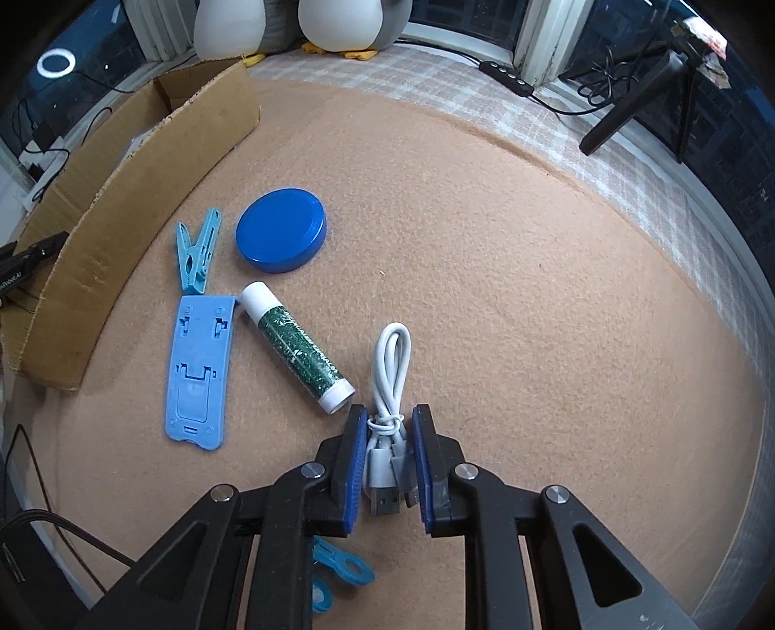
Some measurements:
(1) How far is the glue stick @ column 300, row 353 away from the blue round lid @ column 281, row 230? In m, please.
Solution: 0.066
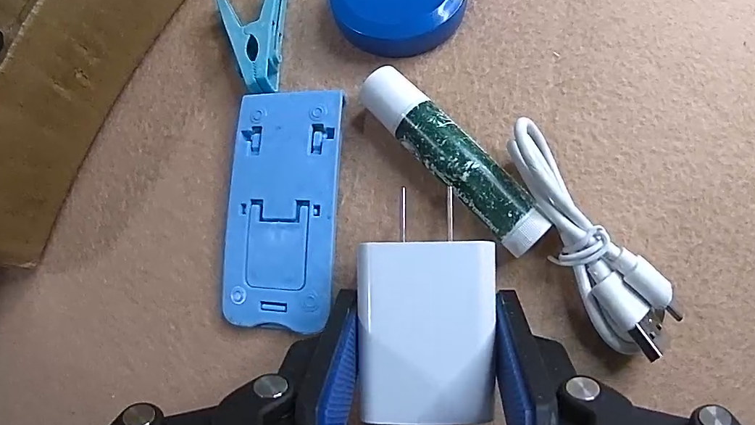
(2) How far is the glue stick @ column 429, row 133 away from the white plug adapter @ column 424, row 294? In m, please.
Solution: 0.047
